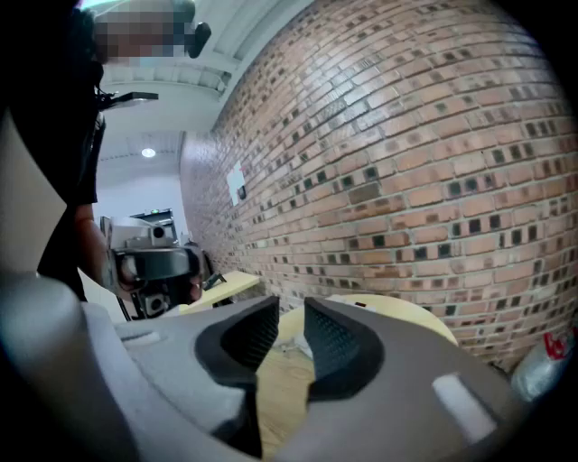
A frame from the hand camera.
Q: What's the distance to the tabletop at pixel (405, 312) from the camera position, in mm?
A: 317 mm.
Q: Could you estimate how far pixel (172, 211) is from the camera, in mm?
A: 4143 mm.
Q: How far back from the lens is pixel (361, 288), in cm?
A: 52.1 cm.
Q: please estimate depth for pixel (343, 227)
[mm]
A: 532 mm.
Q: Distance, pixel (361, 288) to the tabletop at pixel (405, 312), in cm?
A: 21.4 cm.
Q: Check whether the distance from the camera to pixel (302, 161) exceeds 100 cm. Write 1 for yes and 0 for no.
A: 0
